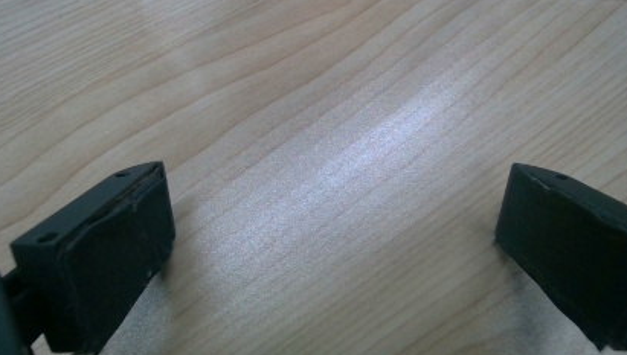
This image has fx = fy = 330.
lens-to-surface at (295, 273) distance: 9.3 centimetres
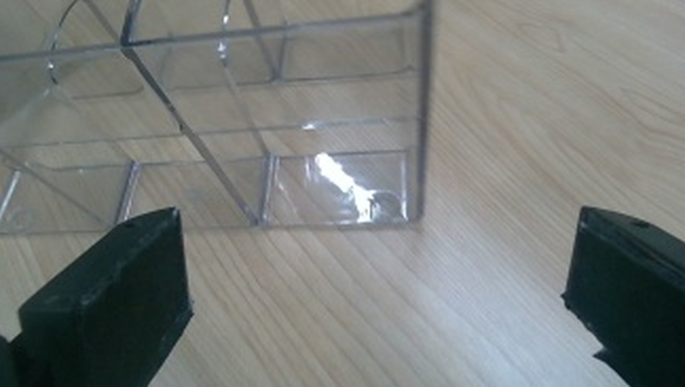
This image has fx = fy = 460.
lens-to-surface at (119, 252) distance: 7.4 centimetres
